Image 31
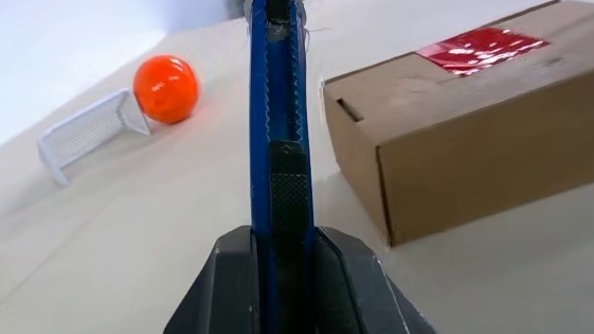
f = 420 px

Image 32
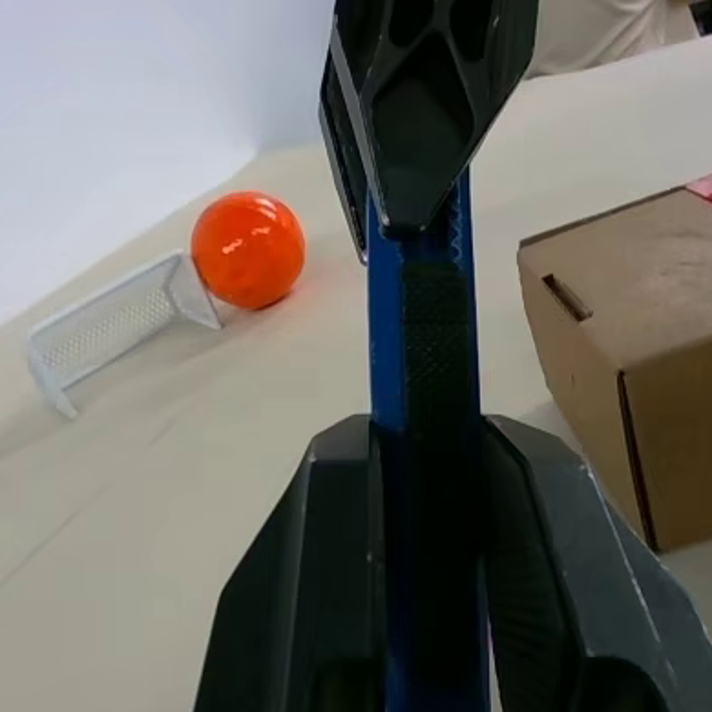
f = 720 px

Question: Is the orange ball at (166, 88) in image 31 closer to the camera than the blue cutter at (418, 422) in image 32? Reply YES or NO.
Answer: NO

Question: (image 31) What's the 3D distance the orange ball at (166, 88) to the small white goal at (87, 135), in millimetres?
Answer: 95

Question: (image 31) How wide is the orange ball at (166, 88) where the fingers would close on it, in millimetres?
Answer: 66

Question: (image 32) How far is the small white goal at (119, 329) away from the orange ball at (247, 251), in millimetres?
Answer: 92

